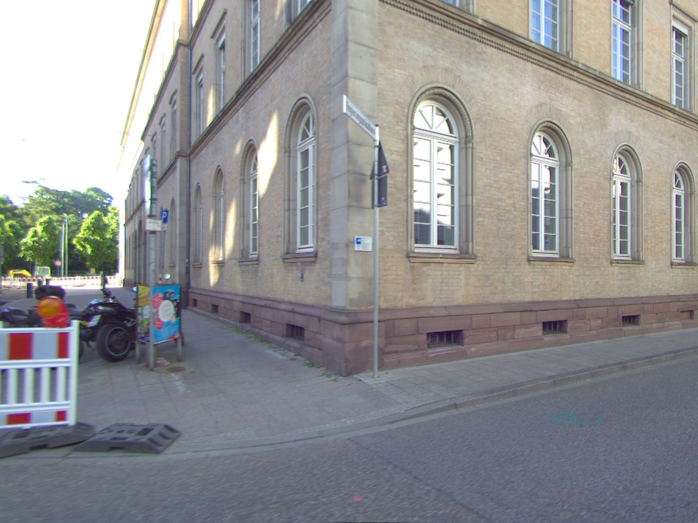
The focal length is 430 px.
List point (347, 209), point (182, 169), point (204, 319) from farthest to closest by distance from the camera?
1. point (182, 169)
2. point (204, 319)
3. point (347, 209)

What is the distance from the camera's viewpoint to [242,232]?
11.3m

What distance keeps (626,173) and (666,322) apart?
4086mm

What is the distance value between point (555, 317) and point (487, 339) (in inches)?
95.1

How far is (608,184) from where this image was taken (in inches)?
396

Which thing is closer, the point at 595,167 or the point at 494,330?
the point at 494,330

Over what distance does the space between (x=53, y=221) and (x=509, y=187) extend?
264 feet

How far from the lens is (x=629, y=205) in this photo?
35.7 feet

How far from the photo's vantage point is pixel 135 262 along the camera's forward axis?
31269 mm

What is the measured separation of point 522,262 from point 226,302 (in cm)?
766

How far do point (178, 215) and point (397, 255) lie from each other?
12542mm

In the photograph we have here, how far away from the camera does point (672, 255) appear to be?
40.1 feet

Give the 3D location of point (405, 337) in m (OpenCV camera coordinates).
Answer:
(0.92, 1.19, 6.89)

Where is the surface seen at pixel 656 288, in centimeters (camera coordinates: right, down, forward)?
(835, 72, 1126)

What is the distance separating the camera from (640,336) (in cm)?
950

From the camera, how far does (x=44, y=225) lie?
70230mm

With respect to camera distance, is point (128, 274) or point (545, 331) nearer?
point (545, 331)

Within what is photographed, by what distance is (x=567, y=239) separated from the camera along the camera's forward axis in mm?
9268

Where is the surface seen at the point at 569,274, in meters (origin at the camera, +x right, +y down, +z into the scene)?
(4.88, 0.27, 9.28)

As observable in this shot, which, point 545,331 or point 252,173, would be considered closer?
point 545,331

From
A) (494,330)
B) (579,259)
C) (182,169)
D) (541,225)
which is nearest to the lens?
(494,330)

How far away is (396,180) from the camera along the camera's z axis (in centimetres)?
694

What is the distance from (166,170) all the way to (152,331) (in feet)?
47.0
